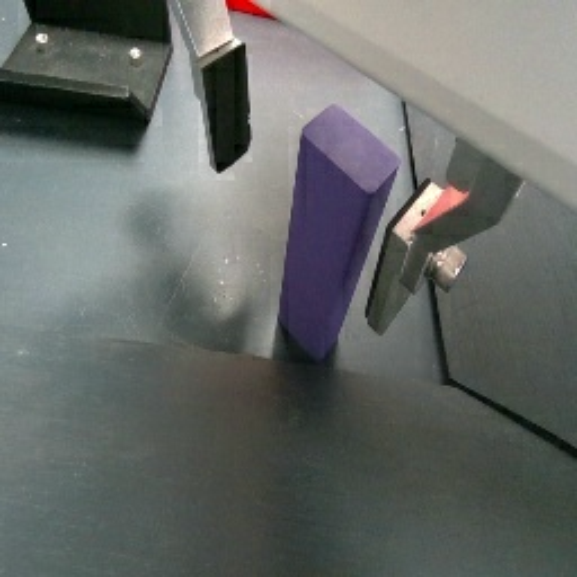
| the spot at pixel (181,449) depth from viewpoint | 11 centimetres. |
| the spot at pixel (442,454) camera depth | 13 centimetres. |
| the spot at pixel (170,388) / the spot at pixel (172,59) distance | 25 centimetres. |
